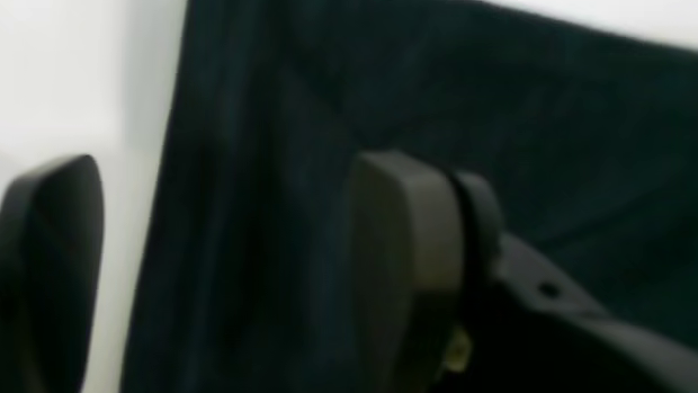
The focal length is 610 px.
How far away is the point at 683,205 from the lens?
0.575 feet

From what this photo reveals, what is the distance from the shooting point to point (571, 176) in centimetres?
16.9

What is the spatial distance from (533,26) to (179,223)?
0.340 feet

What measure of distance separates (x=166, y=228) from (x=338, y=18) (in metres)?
0.067

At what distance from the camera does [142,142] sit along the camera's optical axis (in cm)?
14.3

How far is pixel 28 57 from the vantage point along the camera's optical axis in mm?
140

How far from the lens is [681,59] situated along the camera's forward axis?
0.180 meters

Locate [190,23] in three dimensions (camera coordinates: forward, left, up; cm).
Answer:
(14.1, 3.7, 4.0)

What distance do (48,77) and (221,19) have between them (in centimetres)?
4.4

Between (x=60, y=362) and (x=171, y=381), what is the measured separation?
4.5 centimetres

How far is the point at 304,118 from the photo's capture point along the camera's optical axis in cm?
14.8

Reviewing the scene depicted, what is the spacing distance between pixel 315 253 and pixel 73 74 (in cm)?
7.3

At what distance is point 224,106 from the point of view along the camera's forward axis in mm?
140

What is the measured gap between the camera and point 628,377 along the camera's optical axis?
2.66 inches

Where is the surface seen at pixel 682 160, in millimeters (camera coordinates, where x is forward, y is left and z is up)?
(177, -85, 9)

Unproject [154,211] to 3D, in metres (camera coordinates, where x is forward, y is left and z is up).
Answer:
(0.133, 0.044, -0.003)

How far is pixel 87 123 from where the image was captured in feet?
0.461

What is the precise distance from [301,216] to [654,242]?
0.303 feet
